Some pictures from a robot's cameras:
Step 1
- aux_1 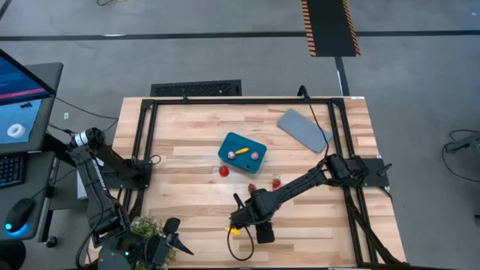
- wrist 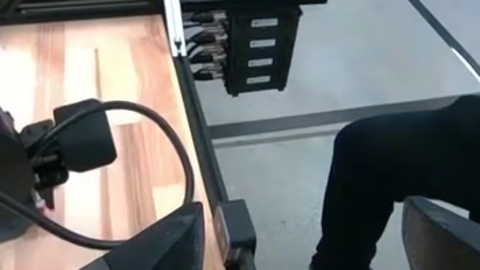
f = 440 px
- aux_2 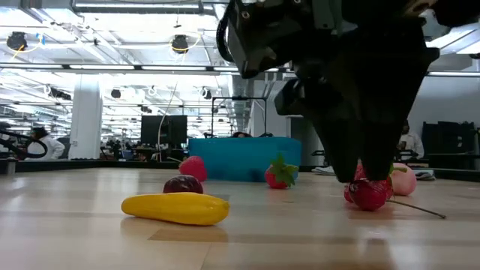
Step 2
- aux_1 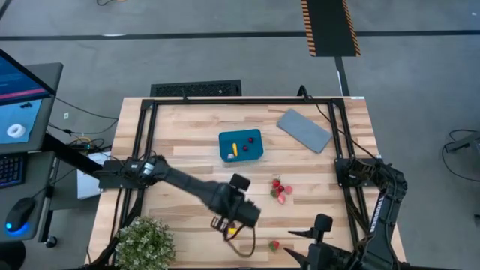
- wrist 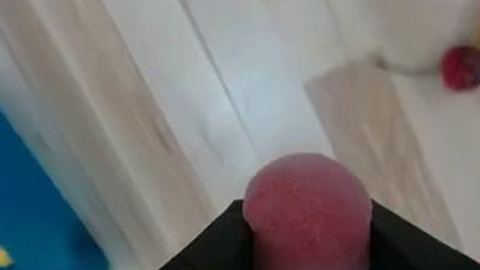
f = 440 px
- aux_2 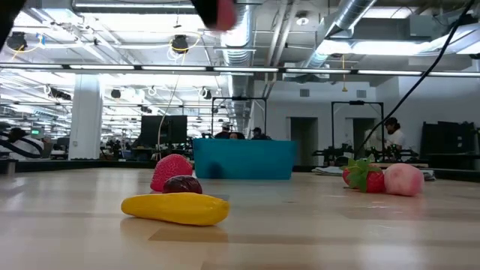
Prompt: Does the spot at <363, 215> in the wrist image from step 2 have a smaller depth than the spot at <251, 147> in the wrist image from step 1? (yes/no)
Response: Yes.

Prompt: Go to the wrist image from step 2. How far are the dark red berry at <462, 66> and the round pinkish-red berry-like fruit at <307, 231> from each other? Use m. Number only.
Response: 0.168

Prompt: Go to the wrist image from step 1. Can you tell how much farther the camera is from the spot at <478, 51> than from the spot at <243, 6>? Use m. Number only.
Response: 1.472

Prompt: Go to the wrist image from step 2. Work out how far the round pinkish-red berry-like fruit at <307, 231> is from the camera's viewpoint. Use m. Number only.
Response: 0.086

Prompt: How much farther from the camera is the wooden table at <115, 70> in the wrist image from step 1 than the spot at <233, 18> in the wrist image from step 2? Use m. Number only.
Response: 0.348

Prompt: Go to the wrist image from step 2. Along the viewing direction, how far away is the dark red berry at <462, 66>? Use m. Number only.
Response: 0.213

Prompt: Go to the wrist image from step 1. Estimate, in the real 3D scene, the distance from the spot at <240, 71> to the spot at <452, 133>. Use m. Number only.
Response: 0.376

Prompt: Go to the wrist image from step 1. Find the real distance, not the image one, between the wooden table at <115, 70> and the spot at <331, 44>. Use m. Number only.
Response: 1.699

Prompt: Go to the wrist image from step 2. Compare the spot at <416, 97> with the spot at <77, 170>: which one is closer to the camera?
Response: spot at <416, 97>

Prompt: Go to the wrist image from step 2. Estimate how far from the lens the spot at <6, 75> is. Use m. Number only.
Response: 0.305

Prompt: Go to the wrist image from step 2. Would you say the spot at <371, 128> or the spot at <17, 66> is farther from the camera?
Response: spot at <17, 66>

